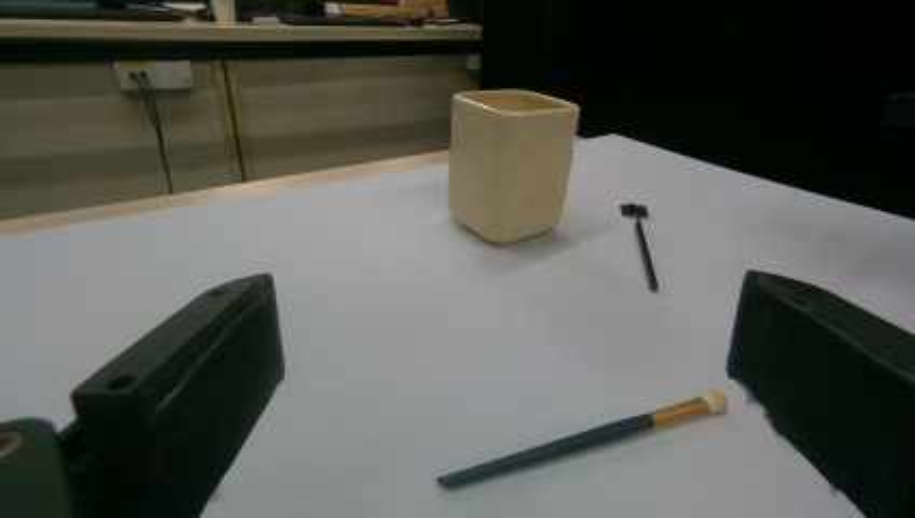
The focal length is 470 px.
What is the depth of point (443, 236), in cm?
39.9
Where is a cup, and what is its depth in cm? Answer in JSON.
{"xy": [512, 124], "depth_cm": 33.3}
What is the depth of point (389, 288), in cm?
32.6
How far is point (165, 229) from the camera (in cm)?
37.9
